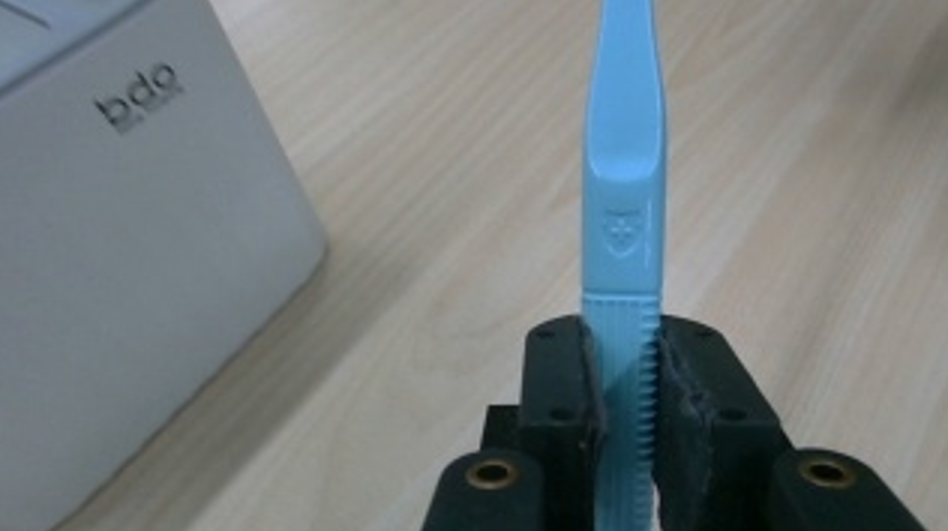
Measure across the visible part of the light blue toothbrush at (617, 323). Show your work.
Physical size ≈ 1.1 cm
Endpoints: (584, 323), (659, 324)
Size in pixels = √((659 − 584)² + (324 − 323)²) = 75 px
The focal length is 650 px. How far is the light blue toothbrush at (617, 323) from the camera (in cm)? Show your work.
Depth = focal length × physical size ÷ size in pixels = 650 × 1.1 ÷ 75 = 9.5 cm
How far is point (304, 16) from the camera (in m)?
0.359
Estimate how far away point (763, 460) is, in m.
0.074
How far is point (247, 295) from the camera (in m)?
0.215
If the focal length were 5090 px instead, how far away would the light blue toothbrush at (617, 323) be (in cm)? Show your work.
Depth = focal length × physical size ÷ size in pixels = 5090 × 1.1 ÷ 75 = 74.7 cm
